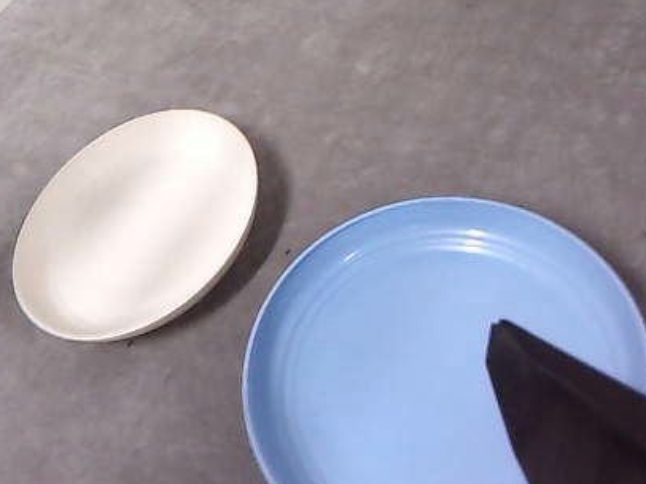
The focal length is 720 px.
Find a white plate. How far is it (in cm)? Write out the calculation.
Position in the image: (139, 223)
Edges: (38, 326), (236, 128)
Size in the image = √((236 - 38)² + (326 - 128)²) = 280 px
True size ≈ 19.7 cm
Distance = focal length × true size / size in the image = 720 × 19.7 / 280 = 50.7 cm
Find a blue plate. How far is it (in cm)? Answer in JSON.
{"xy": [376, 429], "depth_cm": 37.1}
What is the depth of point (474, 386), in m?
0.365
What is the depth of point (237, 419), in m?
0.411
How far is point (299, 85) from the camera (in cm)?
56.5
